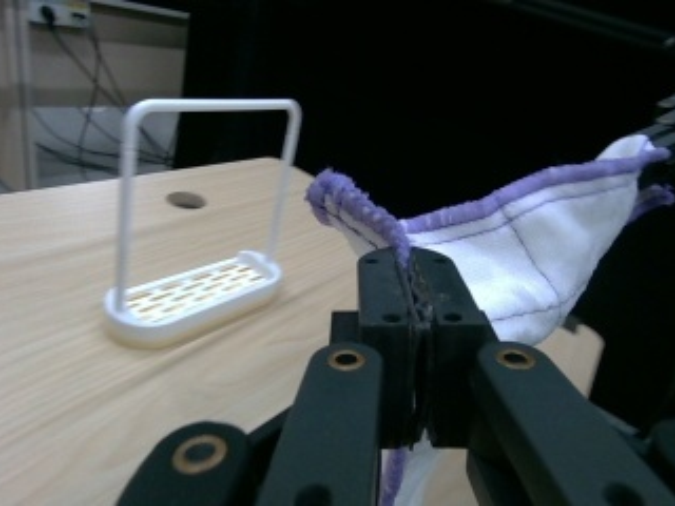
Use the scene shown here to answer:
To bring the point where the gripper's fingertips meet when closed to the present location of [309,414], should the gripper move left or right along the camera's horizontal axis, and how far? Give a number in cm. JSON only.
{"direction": "left", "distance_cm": 2.0}

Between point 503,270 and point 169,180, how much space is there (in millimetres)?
567

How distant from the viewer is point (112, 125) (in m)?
2.19

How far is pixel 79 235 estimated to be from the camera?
47.9 cm

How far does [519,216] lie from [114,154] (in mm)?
2220

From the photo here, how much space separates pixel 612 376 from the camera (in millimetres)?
1042

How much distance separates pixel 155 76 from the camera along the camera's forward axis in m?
1.75

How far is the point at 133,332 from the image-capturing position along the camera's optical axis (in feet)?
1.18

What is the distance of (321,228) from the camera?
2.070 ft

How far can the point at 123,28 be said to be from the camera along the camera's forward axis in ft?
5.18

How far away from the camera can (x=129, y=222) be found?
32.5 cm

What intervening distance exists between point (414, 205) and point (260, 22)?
721 millimetres

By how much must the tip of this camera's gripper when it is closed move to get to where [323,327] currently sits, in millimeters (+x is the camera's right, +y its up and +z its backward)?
(-29, -66, -337)

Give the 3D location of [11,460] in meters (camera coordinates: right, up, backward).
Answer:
(-0.188, -0.121, -0.275)

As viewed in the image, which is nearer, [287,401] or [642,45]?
[287,401]

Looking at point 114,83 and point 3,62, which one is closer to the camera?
point 3,62

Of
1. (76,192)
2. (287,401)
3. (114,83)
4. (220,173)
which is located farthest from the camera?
(114,83)

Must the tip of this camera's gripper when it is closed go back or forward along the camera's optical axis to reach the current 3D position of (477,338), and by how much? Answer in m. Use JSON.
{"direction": "back", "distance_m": 0.036}

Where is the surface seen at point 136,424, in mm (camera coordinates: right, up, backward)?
(-134, -115, -314)

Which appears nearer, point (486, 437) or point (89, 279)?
point (486, 437)

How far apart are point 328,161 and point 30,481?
1224 mm

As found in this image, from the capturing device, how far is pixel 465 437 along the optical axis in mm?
79

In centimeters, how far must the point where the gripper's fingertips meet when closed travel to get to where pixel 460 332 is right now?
3.7

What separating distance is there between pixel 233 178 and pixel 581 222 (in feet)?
1.93

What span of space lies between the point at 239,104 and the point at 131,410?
230 millimetres

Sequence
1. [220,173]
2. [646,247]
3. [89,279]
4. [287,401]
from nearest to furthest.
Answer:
[287,401] < [89,279] < [220,173] < [646,247]

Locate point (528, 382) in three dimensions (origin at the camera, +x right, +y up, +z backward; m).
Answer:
(0.027, -0.019, -0.064)
